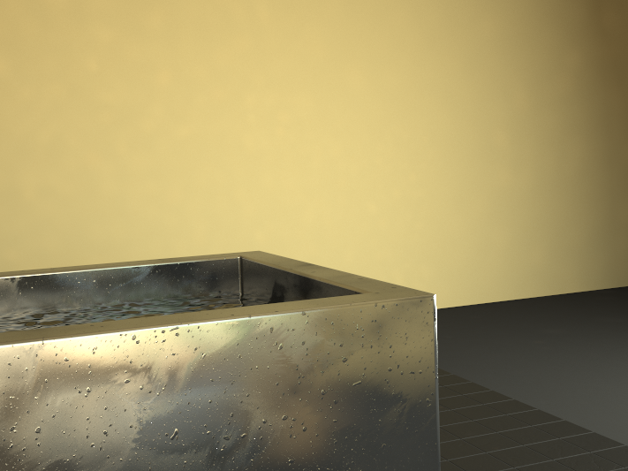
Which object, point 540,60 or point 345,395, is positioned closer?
point 345,395

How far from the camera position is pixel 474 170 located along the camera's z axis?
5.50 metres

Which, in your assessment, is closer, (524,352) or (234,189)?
(524,352)

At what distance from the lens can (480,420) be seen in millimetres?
3068

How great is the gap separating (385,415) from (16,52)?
3.60 metres

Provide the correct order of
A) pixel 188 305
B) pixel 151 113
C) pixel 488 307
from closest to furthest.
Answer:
pixel 188 305 < pixel 151 113 < pixel 488 307

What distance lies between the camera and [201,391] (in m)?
1.35

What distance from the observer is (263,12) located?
485 cm

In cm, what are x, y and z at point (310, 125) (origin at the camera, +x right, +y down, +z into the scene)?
(-2, -70, 501)

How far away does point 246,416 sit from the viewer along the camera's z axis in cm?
139

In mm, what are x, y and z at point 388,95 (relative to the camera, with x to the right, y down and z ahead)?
(486, -917, 5210)

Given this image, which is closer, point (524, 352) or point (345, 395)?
point (345, 395)

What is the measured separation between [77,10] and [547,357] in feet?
10.4

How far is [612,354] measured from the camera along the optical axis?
4.02 metres

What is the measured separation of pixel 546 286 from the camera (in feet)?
19.0

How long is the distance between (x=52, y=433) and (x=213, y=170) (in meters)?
3.60

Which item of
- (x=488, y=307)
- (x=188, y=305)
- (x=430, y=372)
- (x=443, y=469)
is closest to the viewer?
(x=430, y=372)

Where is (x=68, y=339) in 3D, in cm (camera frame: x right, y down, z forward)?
(-40, 17, 126)

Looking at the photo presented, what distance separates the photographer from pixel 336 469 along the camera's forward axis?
1.46 m

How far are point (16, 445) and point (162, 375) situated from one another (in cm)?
26

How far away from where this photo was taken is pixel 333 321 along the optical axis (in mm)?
1441

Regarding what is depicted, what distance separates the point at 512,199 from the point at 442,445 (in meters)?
3.16

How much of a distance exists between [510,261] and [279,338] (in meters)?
4.51
